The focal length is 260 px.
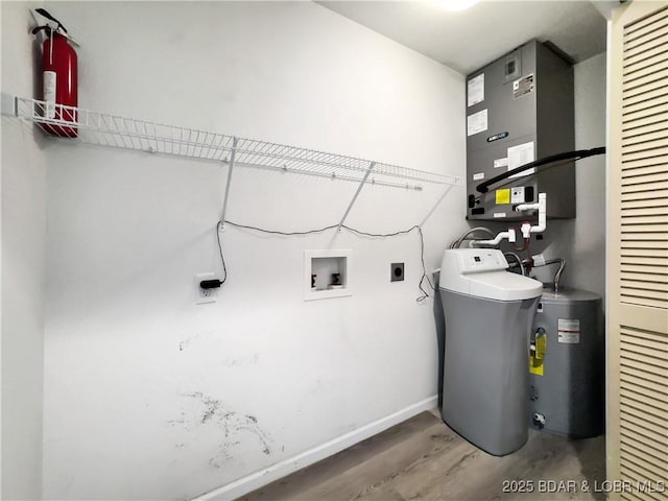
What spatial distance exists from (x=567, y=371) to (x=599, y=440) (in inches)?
17.9

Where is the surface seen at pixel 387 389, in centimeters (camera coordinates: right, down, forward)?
(36, 93, 175)

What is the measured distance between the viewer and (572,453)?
5.07ft

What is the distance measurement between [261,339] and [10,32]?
1.33m

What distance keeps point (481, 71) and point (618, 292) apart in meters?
1.78

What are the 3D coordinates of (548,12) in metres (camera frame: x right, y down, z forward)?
(1.25, -1.39, 1.53)

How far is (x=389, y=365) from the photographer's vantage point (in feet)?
5.77

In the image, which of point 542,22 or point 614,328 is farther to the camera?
point 542,22

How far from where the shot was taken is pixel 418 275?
1.89m

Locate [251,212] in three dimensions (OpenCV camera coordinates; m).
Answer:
(-0.41, -0.19, 1.29)

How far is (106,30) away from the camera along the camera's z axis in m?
1.00

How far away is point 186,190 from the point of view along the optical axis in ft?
3.76

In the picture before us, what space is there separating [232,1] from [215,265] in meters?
1.24

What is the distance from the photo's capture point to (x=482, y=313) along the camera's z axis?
5.04 ft

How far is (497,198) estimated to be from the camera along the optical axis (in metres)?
1.93

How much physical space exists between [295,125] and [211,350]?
1.19m

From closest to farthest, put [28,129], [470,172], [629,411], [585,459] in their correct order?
[28,129], [629,411], [585,459], [470,172]

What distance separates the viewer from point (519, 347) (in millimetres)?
1507

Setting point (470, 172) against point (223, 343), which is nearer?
point (223, 343)

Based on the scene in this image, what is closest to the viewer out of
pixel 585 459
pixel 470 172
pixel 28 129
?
pixel 28 129

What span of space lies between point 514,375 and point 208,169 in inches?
76.9

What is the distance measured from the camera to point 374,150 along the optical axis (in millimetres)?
1673
